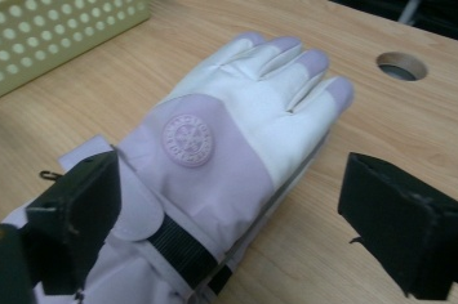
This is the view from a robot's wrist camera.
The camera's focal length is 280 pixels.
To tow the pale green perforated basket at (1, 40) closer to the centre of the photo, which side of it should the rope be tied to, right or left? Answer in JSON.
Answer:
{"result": "right"}
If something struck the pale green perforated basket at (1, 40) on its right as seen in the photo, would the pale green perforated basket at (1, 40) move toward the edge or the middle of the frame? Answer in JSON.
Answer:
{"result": "the edge"}
